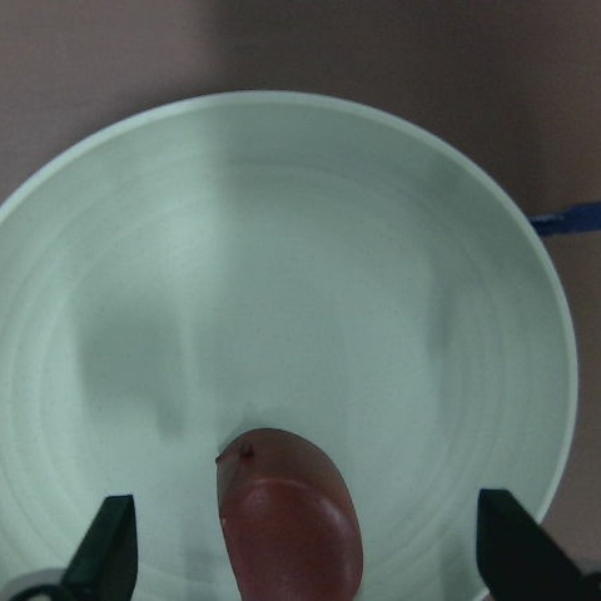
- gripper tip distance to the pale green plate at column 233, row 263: 3 in
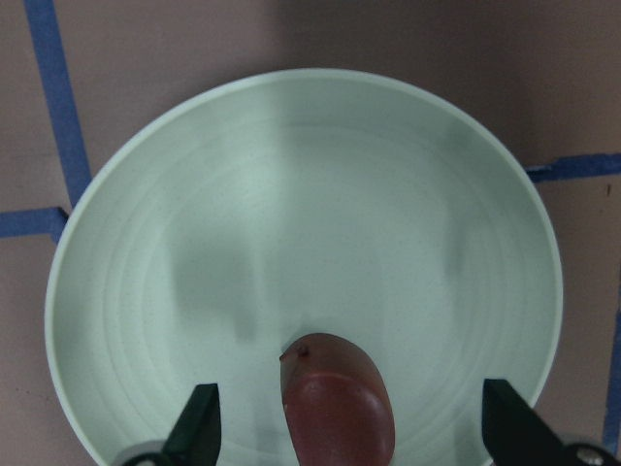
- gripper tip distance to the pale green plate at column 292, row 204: 3 in
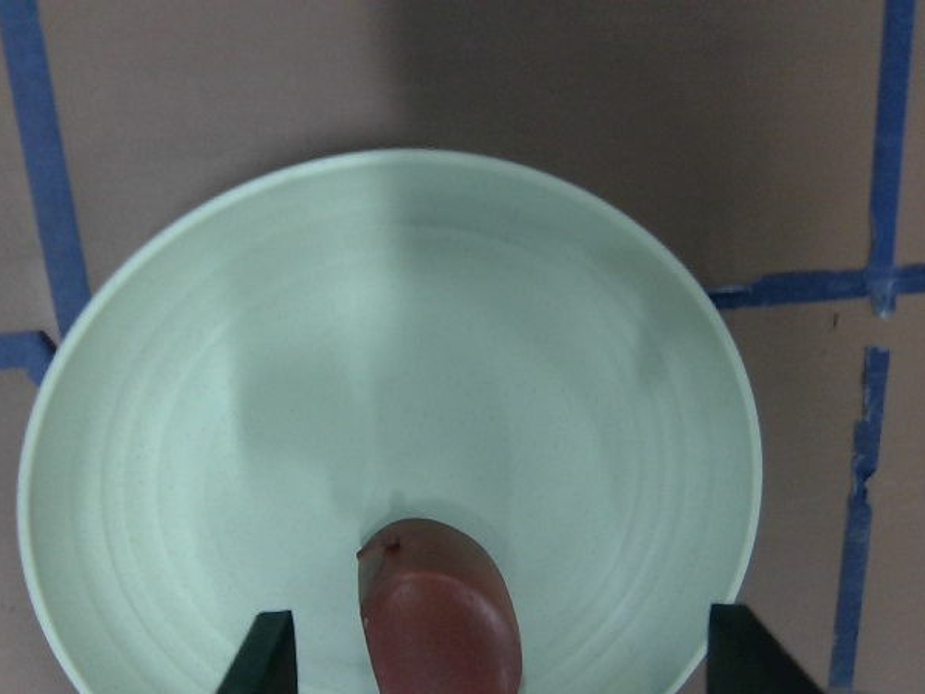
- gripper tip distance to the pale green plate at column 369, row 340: 3 in
